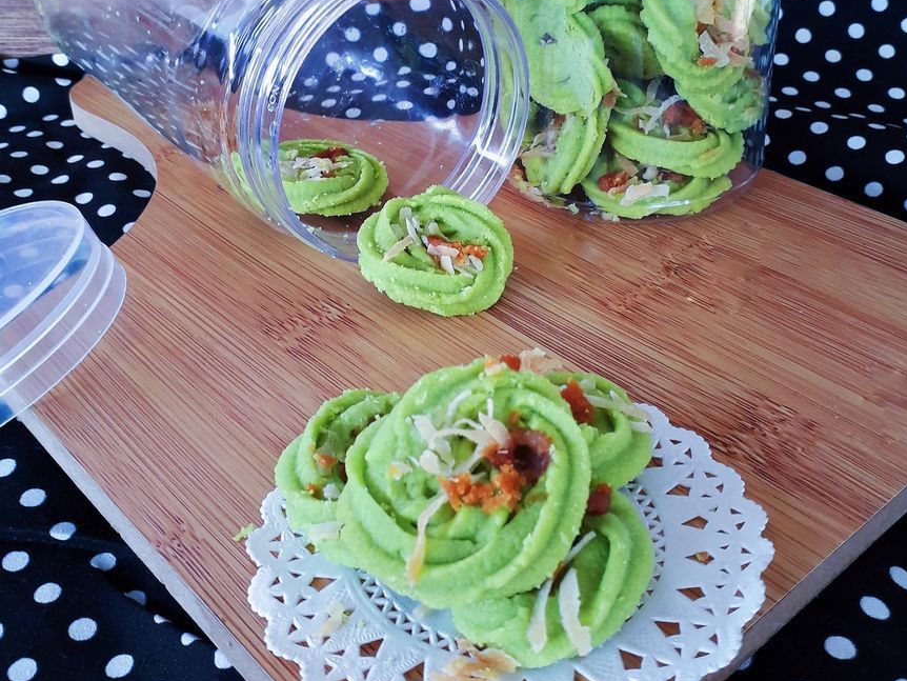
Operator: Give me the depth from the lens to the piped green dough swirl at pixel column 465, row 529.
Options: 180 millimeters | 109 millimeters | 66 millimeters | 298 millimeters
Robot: 298 millimeters
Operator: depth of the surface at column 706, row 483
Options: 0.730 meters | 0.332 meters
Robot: 0.332 meters
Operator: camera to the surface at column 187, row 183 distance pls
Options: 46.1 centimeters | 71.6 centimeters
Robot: 46.1 centimeters
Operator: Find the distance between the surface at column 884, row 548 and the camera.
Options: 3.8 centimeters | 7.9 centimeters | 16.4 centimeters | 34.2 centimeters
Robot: 34.2 centimeters
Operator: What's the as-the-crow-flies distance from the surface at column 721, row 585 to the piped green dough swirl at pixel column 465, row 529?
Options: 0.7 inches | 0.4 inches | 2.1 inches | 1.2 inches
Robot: 2.1 inches
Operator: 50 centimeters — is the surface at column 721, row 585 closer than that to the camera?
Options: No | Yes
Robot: Yes
